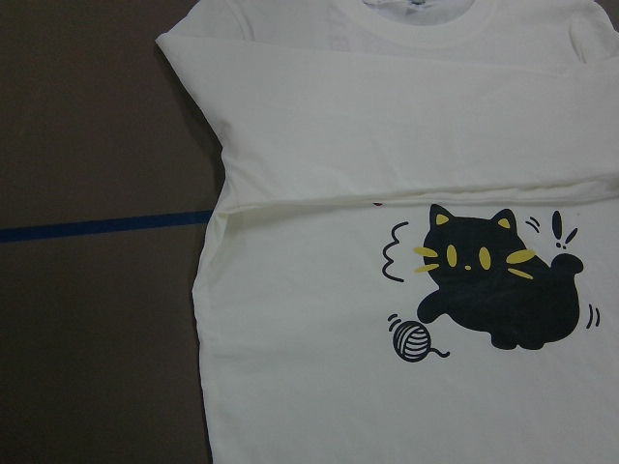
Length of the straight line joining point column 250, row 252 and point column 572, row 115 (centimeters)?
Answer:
35.6 cm
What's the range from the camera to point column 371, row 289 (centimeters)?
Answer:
35.4 cm
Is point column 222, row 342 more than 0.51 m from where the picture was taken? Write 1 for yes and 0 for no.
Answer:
0
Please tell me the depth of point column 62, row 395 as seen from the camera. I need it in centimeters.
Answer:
29.3 cm
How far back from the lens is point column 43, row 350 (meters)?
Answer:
0.299 m
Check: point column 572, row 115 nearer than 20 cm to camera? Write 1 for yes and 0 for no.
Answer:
0
